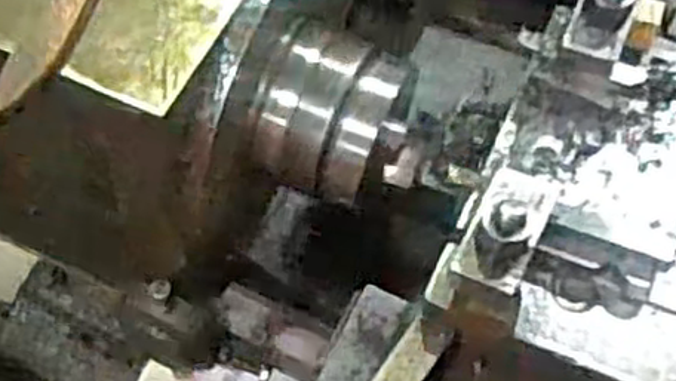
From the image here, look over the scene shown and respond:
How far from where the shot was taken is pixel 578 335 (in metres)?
0.431

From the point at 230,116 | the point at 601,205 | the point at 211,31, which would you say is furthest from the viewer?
the point at 601,205

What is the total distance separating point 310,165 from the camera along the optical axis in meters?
0.426

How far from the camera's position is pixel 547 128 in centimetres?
48.1

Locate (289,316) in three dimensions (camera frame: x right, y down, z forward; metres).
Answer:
(-0.024, 0.063, 0.496)

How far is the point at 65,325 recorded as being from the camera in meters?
0.621

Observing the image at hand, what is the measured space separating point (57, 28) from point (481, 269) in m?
0.189

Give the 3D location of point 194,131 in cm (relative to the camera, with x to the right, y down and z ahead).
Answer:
(-5.7, -2.4, 39.3)

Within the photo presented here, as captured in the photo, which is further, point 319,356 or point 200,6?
point 319,356

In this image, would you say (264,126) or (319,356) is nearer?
(264,126)

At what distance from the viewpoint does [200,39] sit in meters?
0.377

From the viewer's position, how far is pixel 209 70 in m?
0.378

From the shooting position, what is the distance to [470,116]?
54.4 centimetres

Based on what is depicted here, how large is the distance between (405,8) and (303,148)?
1.160 feet

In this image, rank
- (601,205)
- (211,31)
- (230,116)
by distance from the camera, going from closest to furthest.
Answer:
(211,31) → (230,116) → (601,205)

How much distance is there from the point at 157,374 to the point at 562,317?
0.855 feet

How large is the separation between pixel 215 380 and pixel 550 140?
240 mm

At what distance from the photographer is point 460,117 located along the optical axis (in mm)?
543

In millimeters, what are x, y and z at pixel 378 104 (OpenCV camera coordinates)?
(16, -36, 418)

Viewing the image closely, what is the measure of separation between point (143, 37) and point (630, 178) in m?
0.232

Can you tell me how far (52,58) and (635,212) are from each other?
10.38 inches

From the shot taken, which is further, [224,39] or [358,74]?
[358,74]

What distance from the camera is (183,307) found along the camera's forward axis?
1.648 ft
